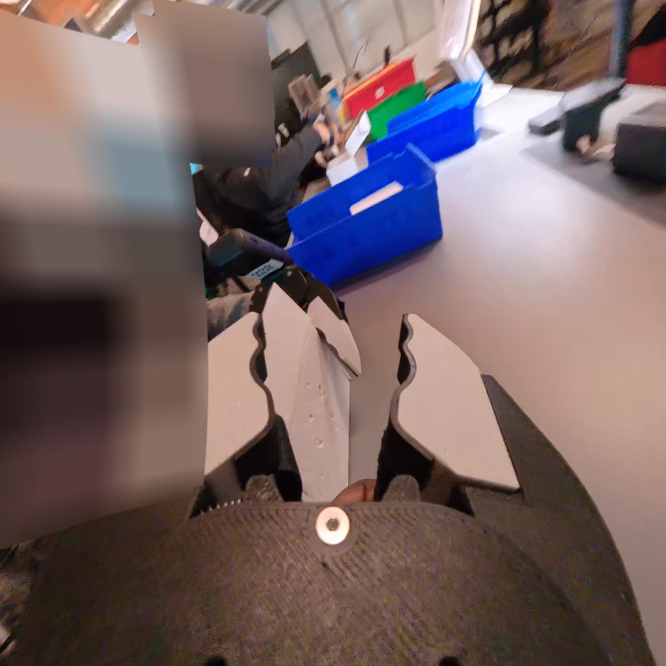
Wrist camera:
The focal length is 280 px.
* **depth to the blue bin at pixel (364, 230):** 44.0 cm.
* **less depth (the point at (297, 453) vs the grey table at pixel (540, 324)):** The point at (297, 453).
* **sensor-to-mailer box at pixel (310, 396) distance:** 22.8 cm.
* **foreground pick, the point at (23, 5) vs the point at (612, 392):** The point at (612, 392).
